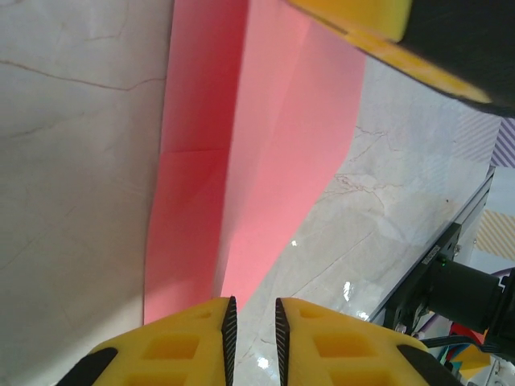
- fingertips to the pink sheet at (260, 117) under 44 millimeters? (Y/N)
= N
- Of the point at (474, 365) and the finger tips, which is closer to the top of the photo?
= the finger tips
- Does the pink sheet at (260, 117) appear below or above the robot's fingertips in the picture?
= above
